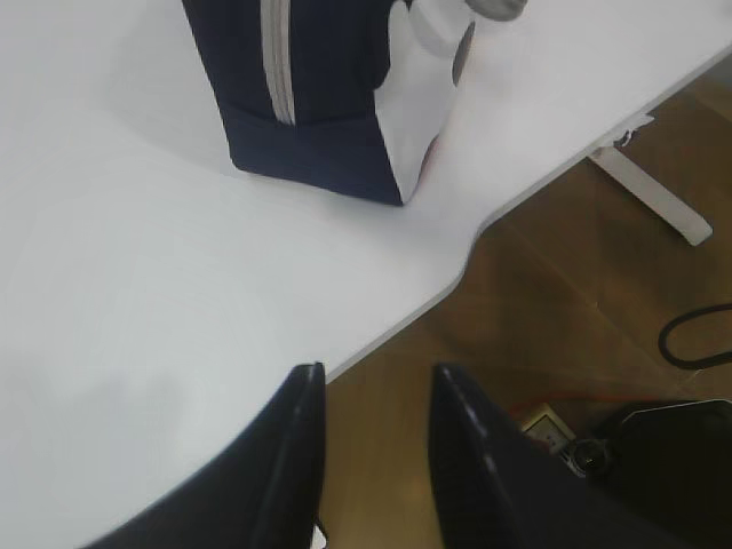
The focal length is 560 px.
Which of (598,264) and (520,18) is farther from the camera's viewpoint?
(598,264)

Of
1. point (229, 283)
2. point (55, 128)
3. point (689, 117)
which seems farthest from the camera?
point (689, 117)

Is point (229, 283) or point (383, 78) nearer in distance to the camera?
point (383, 78)

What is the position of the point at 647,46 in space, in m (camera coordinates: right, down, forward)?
(0.234, -0.174, 0.472)

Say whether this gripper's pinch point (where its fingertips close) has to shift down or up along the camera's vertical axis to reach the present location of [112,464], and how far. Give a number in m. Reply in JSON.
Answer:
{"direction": "down", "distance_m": 0.101}

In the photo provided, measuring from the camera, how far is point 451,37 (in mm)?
387

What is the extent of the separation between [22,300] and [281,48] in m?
0.285

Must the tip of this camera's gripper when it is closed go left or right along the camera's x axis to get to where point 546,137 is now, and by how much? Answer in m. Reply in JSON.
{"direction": "right", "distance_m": 0.138}

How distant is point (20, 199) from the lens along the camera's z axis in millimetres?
467

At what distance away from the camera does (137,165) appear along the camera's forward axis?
0.472 meters

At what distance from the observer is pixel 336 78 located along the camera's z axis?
314 mm

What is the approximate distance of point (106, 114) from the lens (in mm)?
502

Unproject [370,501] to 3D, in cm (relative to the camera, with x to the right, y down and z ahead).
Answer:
(0.7, 45.3, 104.2)

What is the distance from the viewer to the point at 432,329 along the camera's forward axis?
3.835 feet

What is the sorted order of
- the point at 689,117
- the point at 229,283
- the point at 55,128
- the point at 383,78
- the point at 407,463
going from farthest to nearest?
1. the point at 689,117
2. the point at 407,463
3. the point at 55,128
4. the point at 229,283
5. the point at 383,78

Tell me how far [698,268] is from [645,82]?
2.838 feet

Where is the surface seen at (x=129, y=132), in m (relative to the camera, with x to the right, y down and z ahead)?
(-0.204, -0.107, 0.490)

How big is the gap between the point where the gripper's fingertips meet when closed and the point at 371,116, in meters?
0.247

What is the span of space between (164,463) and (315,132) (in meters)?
0.230

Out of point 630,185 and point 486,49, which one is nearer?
point 486,49

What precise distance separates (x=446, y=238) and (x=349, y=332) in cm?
9.9

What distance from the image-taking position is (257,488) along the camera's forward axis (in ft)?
0.238

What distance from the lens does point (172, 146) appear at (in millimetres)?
477

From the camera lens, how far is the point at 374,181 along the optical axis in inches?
15.62

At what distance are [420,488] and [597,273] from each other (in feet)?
1.867

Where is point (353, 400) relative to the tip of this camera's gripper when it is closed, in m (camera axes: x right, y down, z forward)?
(-0.026, 0.256, 0.993)

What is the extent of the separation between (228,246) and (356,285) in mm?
104
